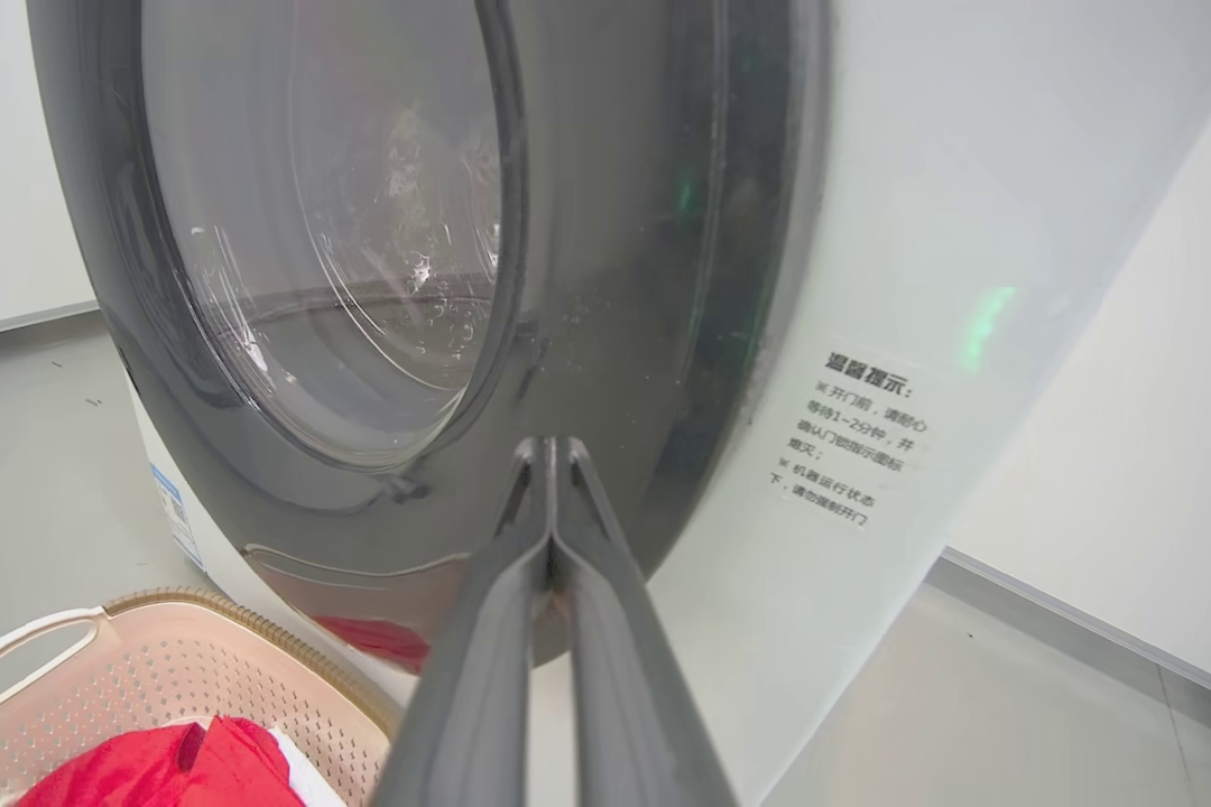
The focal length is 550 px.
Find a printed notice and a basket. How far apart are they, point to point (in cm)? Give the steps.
Printed notice: at (859, 441), depth: about 15.3 cm
Basket: at (182, 657), depth: about 40.4 cm
Offset across the image: about 38.4 cm
Depth offset = 40.4 - 15.3 = 25.1 cm
Distance = sqrt(offset across the image^2 + depth offset^2) = sqrt(38.4^2 + 25.1^2) = 45.9 cm
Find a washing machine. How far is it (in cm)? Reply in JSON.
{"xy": [714, 237], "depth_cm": 13.0}
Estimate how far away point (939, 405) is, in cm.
14.0
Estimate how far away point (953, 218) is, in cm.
12.7
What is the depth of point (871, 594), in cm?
16.5
